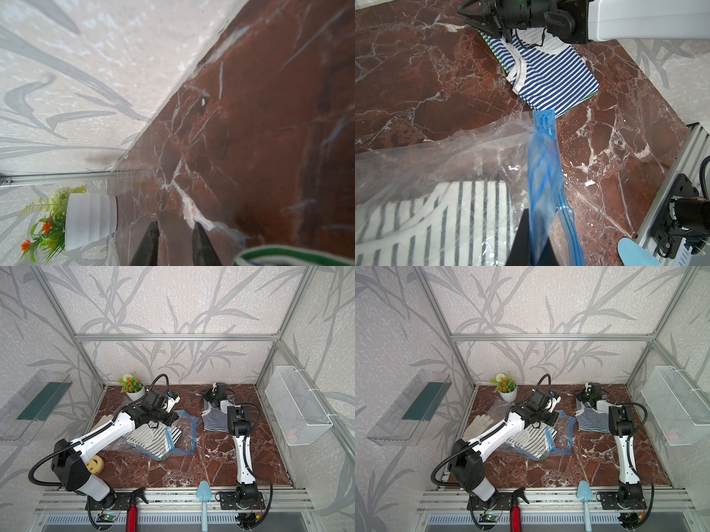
Does the potted plant at x=90, y=220 lie left or right of the jaws?
A. right
B. left
Answer: B
Suppose you drive the end effector forward by 11 cm. Would you still come up short of the potted plant at x=90, y=220?
A. No
B. Yes
Answer: B
